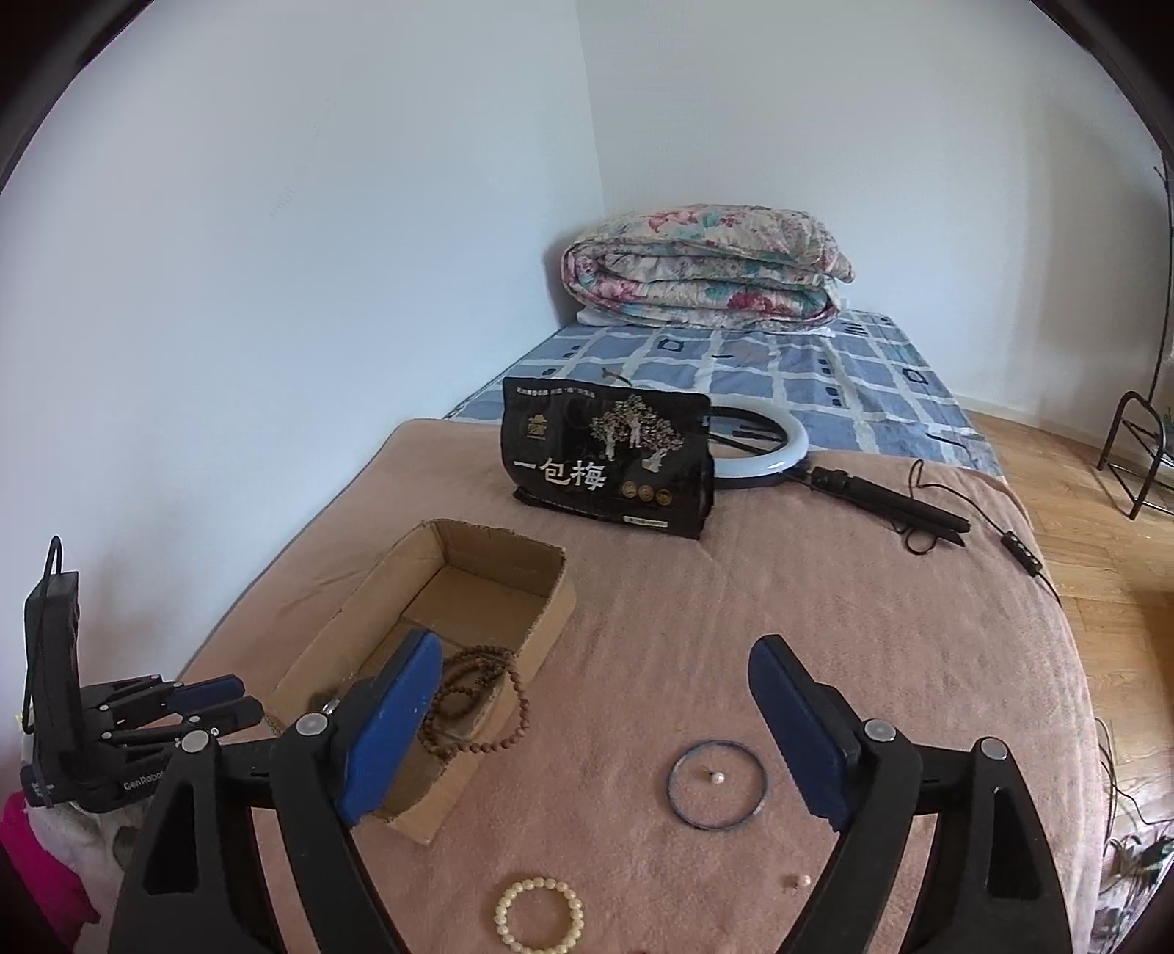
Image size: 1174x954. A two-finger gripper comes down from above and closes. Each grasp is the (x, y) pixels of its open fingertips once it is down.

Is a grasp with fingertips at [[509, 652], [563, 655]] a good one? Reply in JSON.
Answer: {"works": true}

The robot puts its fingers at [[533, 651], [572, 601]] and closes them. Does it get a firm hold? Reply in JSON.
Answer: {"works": false, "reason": "too_narrow"}

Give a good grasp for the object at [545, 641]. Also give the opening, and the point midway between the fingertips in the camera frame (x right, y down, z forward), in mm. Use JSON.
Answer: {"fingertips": [[514, 636], [578, 647]], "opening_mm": 55, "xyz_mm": [-33, 102, 344]}

